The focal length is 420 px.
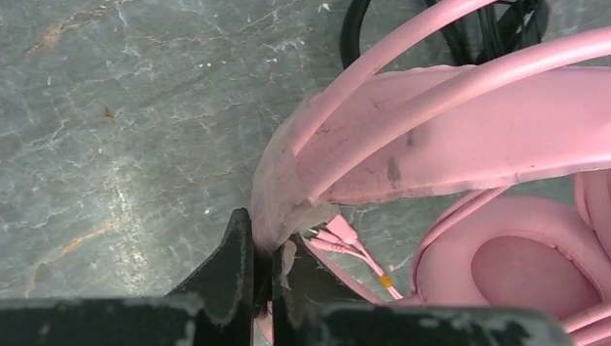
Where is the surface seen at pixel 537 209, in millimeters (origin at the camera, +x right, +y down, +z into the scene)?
(113, 18, 216)

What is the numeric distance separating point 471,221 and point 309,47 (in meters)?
0.24

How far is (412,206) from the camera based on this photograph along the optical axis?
0.43 meters

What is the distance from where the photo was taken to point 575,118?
109mm

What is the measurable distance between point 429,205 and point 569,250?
228 millimetres

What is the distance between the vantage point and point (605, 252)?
7.89 inches

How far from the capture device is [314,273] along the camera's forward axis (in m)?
0.09

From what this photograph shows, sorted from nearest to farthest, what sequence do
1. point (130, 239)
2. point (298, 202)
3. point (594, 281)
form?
1. point (298, 202)
2. point (594, 281)
3. point (130, 239)

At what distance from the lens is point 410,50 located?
1.392 ft

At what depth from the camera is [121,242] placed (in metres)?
0.36

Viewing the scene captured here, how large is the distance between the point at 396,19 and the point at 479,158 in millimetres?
350

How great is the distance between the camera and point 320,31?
400mm

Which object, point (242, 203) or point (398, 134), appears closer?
point (398, 134)

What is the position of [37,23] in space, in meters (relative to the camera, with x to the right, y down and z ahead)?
(-0.226, -0.126, 0.335)

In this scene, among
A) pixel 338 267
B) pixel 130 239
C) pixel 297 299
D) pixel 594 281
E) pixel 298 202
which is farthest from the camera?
pixel 338 267

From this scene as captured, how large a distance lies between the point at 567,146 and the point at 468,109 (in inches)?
0.93

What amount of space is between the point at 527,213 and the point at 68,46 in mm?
359

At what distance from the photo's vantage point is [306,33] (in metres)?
0.40

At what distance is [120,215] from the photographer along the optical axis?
35.8 centimetres

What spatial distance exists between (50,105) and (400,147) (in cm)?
33.7

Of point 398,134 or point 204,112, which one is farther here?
point 204,112

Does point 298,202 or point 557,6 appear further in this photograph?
point 557,6

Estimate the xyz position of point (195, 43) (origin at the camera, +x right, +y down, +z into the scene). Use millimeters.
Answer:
(-99, -116, 370)
